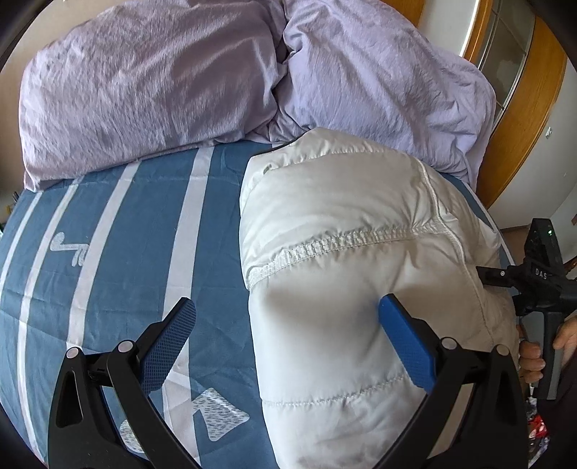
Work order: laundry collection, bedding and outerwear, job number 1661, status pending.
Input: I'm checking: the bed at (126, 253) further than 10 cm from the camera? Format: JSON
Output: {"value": true}
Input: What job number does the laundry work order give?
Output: Job number 1661
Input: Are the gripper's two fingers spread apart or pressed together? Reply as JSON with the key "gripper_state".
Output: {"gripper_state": "open"}
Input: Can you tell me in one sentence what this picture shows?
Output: A gripper with black and blue fingers is over a bed, where a puffy cream garment lies on a blue sheet with white stripes and grey-lilac pillows sit at the far side.
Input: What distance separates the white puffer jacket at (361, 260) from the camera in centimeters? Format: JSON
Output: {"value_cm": 11.4}
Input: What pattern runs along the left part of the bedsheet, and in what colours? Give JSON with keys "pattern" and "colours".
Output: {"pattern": "stripes", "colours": ["blue", "white"]}
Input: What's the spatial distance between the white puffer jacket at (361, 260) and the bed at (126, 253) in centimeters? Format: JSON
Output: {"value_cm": 24.8}
